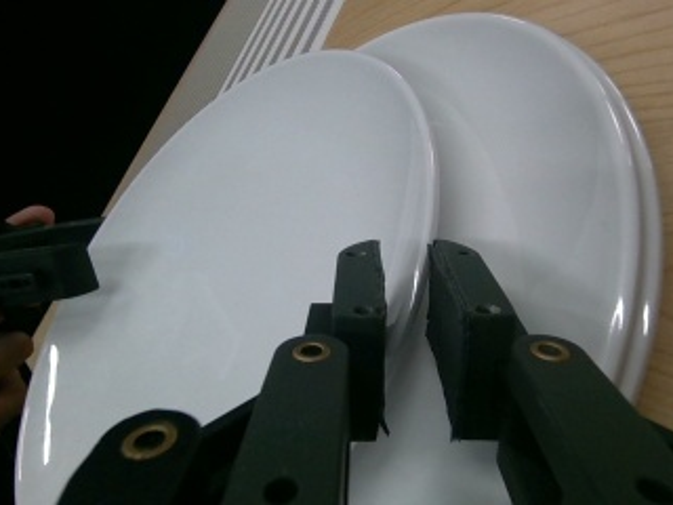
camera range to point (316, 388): 0.060 m
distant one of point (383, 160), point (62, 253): point (62, 253)
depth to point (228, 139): 0.219 m
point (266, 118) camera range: 0.204 m
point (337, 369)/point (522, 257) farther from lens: point (522, 257)
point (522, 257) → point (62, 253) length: 0.193 m
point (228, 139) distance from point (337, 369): 0.178 m
